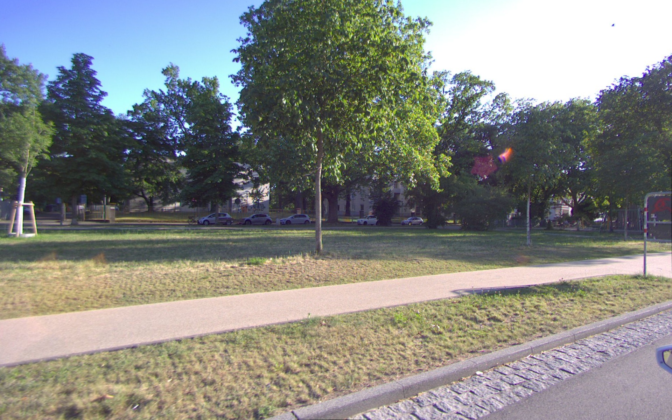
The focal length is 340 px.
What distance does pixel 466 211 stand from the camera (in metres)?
30.3

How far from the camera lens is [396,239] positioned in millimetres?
15395

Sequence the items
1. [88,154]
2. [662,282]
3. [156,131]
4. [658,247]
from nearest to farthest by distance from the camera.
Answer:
[662,282] → [658,247] → [88,154] → [156,131]

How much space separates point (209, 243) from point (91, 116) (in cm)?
1670

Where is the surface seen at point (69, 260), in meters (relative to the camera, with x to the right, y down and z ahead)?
(-5.92, 1.02, 7.58)

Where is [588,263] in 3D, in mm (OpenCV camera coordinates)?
(7896, 1540, 10875)

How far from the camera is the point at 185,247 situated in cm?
1058

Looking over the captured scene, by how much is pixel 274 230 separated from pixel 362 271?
13.1m

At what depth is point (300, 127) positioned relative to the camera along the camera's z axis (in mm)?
7951

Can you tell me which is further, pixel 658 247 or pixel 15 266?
pixel 658 247

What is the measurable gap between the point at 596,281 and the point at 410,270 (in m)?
4.29

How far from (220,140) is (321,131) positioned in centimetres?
2030

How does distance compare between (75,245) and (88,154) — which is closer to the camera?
(75,245)

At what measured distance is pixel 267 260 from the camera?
8.06 metres

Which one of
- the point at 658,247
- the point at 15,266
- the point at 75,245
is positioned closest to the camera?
the point at 15,266

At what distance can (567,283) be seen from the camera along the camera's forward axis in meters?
7.66

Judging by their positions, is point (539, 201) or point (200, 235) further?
point (539, 201)

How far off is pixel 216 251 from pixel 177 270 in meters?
2.93

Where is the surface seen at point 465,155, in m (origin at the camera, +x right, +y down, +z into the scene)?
(15.48, -6.67, 42.03)

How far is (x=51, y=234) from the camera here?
568 inches

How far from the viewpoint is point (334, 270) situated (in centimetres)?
773

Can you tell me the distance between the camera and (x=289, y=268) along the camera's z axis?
24.6 ft

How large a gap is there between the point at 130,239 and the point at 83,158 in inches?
514
